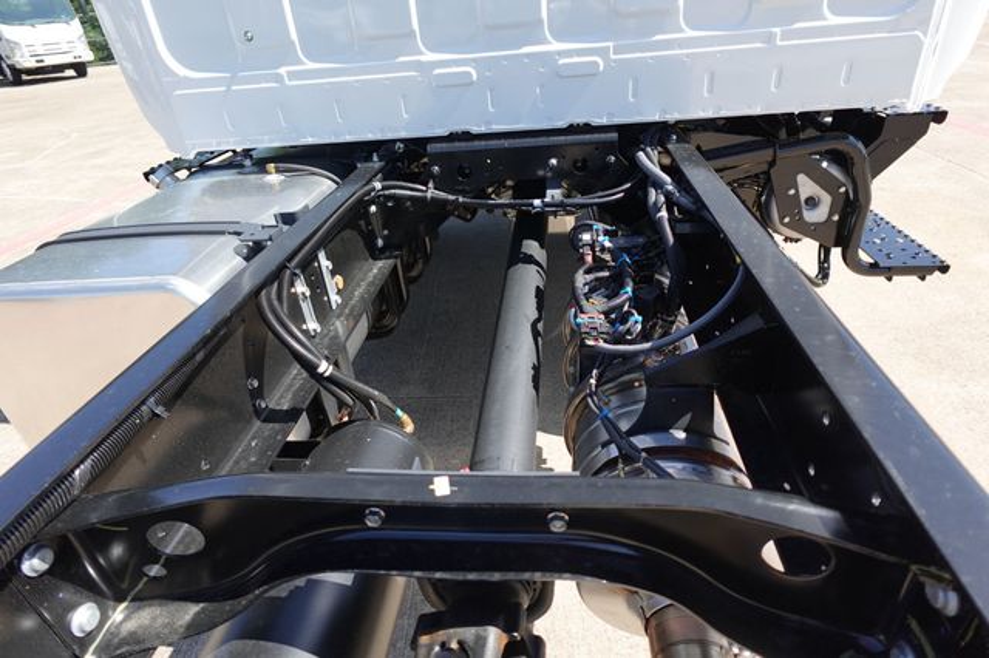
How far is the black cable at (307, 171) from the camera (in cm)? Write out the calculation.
Opposite edges: (264, 166), (339, 178)
Actual size ≈ 21.1 cm
Apparent size = √((339 - 264)² + (178 - 166)²) = 76 px
Focal length ≈ 550 px
Distance from the camera = focal length · actual size / apparent size = 550 · 21.1 / 76 = 152.7 cm
